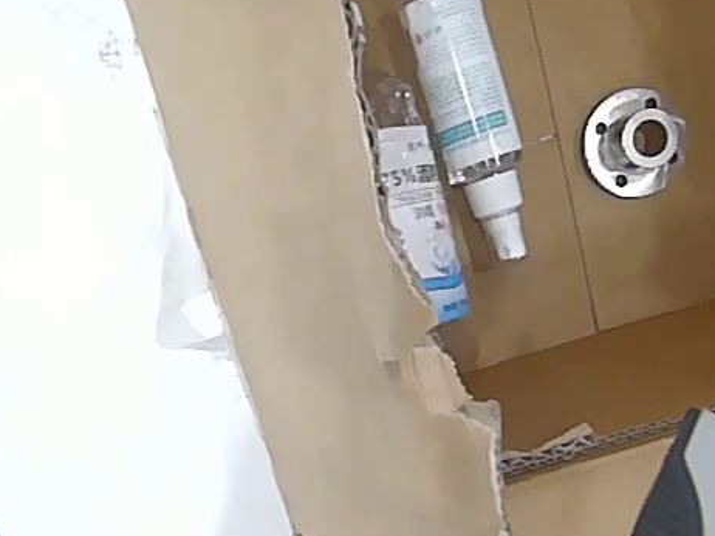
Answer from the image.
Hey, how wide's the small round metal flange (cm)? Format: JSON Answer: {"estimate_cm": 5.2}
How far does the spray bottle lie from the point of view of this shot (cm)? Format: JSON Answer: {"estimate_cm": 36.0}
I want to know how far the small round metal flange near (636, 137) is from the spray bottle near (465, 99). I need it in cm. Format: JSON Answer: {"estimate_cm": 10.2}
depth from camera for the small round metal flange
I need it in cm. Format: JSON Answer: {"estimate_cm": 38.8}
